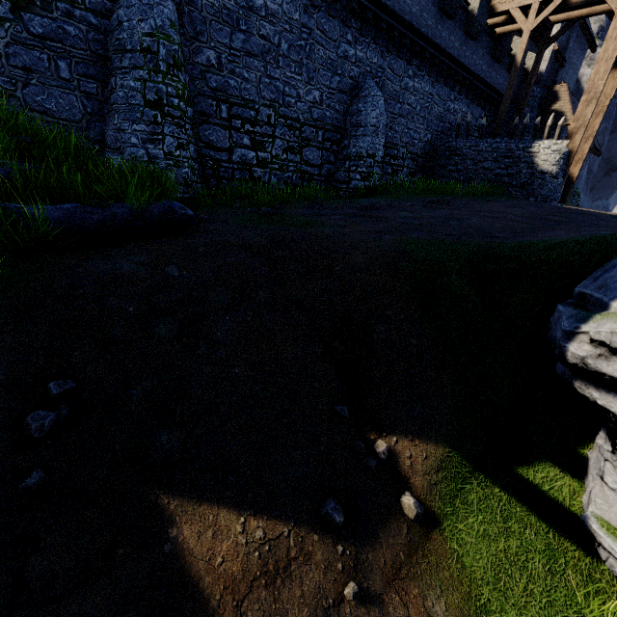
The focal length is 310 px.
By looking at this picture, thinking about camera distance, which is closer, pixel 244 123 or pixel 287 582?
pixel 287 582

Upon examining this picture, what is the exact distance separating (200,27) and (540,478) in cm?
1532

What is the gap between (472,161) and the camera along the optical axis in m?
19.0

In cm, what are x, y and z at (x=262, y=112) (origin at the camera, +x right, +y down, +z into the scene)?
(-190, -812, 1277)

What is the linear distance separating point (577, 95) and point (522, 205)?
68294mm

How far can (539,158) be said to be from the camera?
16625 mm

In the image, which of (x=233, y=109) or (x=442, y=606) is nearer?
(x=442, y=606)

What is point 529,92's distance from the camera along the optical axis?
1917 centimetres

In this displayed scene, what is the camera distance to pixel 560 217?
35.8 feet

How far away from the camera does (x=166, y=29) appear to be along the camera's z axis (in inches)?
350

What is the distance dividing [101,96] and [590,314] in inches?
520

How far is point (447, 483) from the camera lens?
15.7 feet

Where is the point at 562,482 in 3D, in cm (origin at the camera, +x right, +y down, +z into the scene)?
(416, 285, 505)

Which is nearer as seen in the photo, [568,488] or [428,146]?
[568,488]

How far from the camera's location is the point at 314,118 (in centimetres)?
1441

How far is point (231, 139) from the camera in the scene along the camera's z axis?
40.7 ft

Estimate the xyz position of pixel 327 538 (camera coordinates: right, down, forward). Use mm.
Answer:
(229, 2795, 3750)

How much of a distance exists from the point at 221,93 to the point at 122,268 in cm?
962

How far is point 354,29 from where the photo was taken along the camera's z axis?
14000 millimetres

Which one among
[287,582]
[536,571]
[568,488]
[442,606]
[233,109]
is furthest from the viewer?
[233,109]

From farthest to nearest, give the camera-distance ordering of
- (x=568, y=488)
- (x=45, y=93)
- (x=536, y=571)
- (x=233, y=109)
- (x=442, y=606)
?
(x=233, y=109) > (x=45, y=93) > (x=568, y=488) > (x=536, y=571) > (x=442, y=606)

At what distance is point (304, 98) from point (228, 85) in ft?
11.9

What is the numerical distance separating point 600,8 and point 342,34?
14706 millimetres
